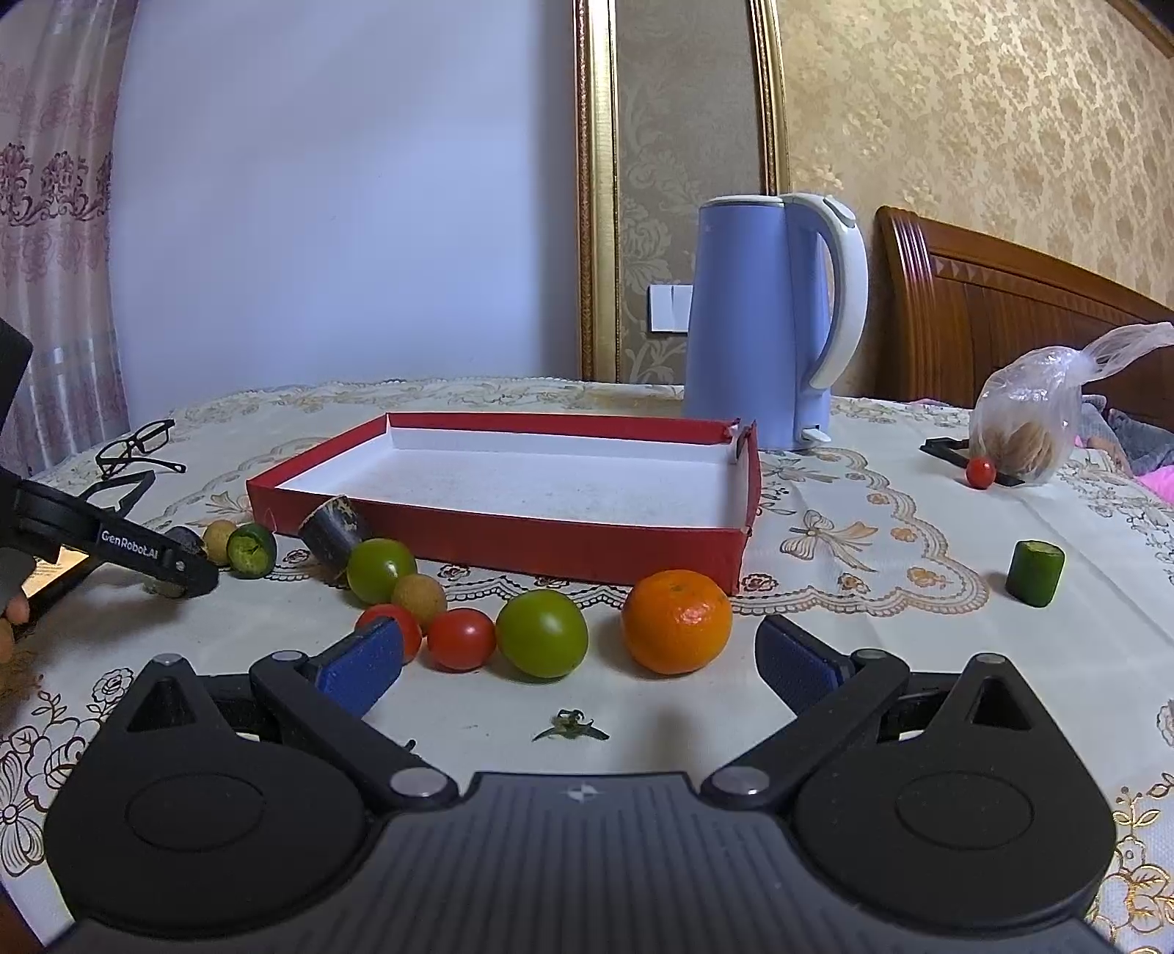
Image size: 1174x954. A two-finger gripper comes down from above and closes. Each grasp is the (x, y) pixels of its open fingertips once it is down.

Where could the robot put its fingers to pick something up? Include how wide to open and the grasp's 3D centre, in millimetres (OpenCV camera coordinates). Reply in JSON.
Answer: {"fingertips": [[597, 638], [752, 645]], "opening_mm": 62, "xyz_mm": [38, 61, 210]}

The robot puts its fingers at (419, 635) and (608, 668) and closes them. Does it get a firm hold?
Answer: No

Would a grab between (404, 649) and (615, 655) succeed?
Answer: No

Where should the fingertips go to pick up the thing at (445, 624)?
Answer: [[426, 693], [587, 613]]

